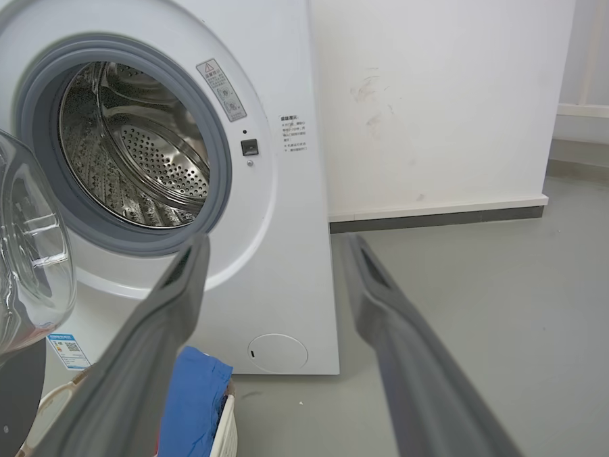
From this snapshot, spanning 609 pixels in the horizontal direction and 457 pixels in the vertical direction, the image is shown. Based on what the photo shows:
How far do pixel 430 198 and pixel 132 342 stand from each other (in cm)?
113.3

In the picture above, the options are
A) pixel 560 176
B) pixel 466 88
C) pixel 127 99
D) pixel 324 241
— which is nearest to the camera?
pixel 324 241

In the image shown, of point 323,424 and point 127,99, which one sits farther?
point 127,99

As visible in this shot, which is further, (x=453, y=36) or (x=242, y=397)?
(x=453, y=36)

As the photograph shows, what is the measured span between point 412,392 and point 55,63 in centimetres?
55.5

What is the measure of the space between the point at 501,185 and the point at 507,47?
39.0cm

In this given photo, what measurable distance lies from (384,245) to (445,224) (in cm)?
23.5

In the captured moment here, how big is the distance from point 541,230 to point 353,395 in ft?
2.657

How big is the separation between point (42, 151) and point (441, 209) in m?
1.060

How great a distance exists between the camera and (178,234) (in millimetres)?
531

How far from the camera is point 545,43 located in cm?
88.7

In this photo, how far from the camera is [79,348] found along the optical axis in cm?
65.9

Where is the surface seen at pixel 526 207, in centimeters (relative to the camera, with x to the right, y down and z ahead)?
(69.5, -6.8, 110.9)

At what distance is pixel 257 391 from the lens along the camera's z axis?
67.0 centimetres

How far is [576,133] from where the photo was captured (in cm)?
143.3

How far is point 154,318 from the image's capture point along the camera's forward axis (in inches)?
2.99

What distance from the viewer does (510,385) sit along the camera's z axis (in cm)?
64.1

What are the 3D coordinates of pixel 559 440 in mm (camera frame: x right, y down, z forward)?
(402, 335, 549)

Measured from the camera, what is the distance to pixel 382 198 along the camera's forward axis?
43.99 inches

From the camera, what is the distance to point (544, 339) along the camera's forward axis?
724 millimetres

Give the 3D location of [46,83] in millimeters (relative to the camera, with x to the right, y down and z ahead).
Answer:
(-362, -204, 424)

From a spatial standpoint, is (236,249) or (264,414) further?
(264,414)

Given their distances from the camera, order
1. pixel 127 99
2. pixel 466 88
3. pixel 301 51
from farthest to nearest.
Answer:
pixel 466 88 → pixel 127 99 → pixel 301 51
